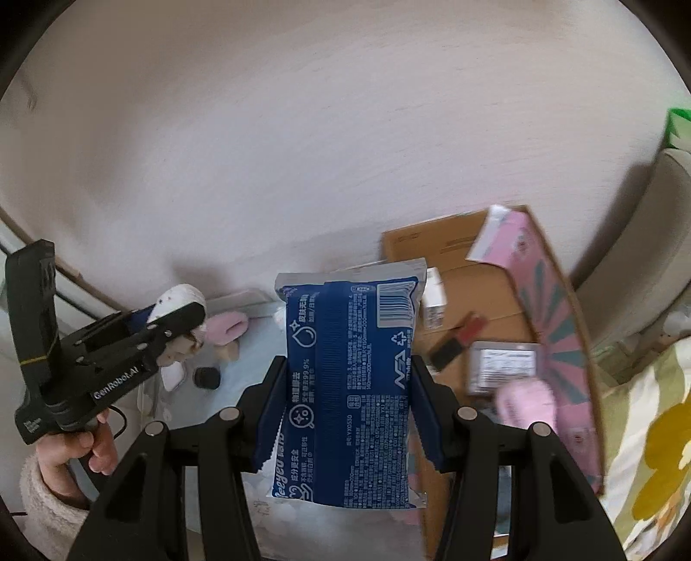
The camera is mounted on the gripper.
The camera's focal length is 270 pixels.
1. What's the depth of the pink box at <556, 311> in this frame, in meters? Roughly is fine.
around 0.20 m
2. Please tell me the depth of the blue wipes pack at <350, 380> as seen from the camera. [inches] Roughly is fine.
around 4 in
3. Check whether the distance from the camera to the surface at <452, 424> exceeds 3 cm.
yep
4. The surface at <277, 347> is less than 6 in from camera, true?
nope
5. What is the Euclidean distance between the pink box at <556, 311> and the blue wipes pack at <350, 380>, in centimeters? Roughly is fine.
around 22 cm
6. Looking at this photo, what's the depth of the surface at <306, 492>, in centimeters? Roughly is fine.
around 9 cm
